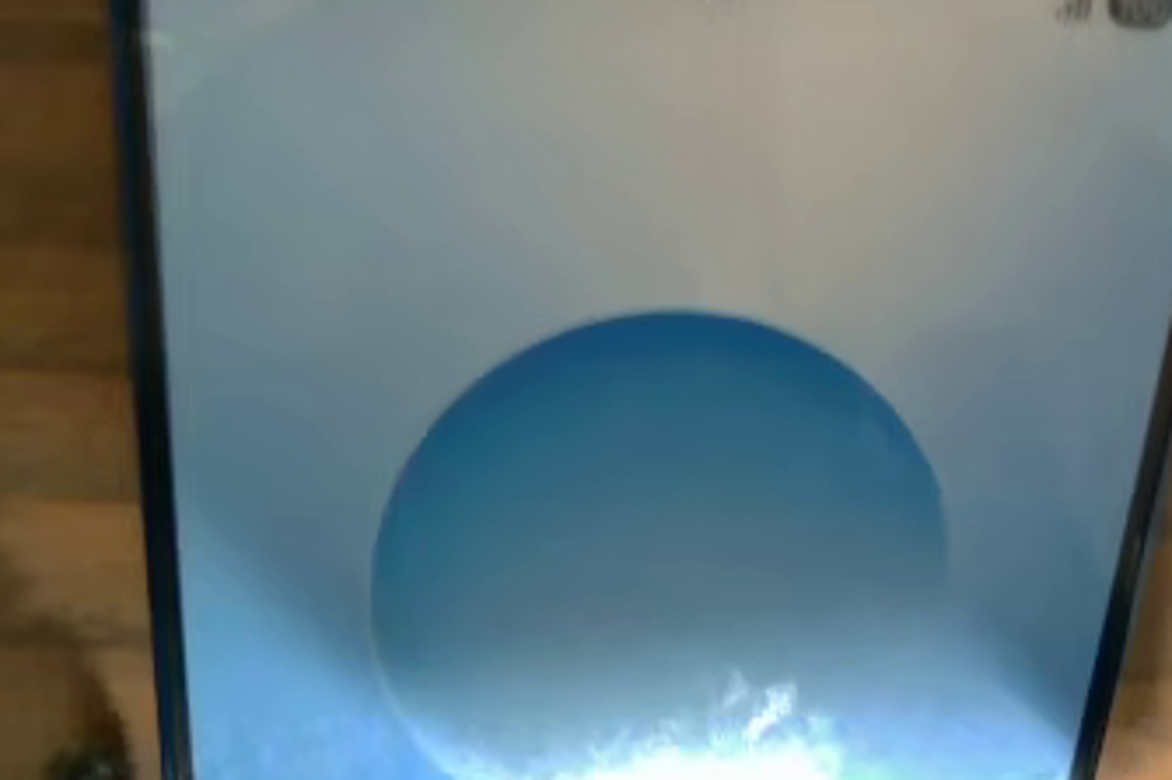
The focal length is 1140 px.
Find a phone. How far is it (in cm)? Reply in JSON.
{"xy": [676, 183], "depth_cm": 8.2}
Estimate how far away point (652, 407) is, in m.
0.087
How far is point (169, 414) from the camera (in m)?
0.084
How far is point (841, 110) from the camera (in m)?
0.083
